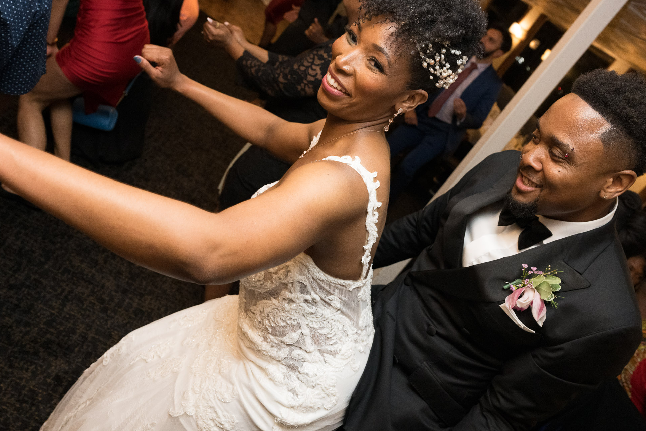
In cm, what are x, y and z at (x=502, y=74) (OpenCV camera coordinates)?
(172, -135, 468)

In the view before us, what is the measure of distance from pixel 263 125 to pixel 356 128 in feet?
1.81

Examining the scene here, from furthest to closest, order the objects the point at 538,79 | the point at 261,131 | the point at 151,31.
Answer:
1. the point at 151,31
2. the point at 538,79
3. the point at 261,131

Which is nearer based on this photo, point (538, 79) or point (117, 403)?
point (117, 403)

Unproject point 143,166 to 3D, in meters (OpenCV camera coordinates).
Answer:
(-1.25, -0.34, 3.47)

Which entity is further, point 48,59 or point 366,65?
point 48,59

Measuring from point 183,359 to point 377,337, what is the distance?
0.60 metres

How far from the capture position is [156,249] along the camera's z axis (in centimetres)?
79

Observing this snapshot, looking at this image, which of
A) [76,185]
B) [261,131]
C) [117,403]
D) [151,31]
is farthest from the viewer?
[151,31]

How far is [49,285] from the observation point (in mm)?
2448

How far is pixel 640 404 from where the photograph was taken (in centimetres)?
225

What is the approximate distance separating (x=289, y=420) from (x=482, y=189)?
1002mm

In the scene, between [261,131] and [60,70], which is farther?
[60,70]

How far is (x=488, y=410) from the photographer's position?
144cm

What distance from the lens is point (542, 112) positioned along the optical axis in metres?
2.99

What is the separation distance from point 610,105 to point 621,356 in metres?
0.68

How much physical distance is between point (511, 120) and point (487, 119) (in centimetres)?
196

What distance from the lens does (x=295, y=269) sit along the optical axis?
3.99 feet

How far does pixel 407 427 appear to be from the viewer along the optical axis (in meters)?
1.50

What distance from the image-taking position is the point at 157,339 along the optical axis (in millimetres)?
1534

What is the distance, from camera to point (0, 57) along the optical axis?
1.21 m

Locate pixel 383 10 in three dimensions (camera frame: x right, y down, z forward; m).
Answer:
(0.14, -0.48, 1.14)

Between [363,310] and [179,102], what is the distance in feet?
11.6
